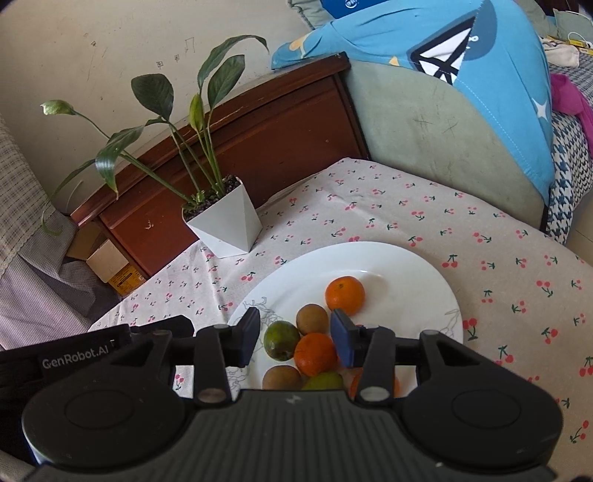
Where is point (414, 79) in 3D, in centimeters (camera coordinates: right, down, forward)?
(15.0, -20.8, 26.9)

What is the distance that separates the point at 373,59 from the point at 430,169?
7.05 inches

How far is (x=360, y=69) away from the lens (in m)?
0.35

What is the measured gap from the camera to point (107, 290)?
0.55 metres

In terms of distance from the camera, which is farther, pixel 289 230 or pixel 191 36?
pixel 191 36

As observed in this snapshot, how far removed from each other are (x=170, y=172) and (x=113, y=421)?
383mm

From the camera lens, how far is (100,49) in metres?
0.47

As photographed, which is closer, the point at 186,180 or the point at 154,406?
the point at 154,406

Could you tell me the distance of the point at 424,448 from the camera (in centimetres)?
3.8

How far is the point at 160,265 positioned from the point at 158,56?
0.59 meters

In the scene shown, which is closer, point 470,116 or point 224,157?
point 470,116

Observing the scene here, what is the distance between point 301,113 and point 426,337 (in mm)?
399

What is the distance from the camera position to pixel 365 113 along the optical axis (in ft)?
1.35

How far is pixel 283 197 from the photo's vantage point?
0.45 metres

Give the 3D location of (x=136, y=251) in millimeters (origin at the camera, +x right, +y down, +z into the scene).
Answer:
(-257, 4, 403)

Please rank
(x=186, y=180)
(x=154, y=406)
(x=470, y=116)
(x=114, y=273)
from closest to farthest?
(x=154, y=406), (x=470, y=116), (x=186, y=180), (x=114, y=273)

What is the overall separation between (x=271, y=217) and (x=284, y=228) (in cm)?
4.8

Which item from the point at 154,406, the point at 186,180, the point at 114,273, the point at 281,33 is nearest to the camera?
the point at 154,406

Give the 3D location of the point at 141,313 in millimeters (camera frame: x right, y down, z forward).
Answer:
(-228, 97, 367)

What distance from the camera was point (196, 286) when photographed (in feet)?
1.20

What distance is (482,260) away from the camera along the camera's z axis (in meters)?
0.20

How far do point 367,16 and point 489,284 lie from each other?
0.35 meters

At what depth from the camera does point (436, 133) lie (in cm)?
29.8
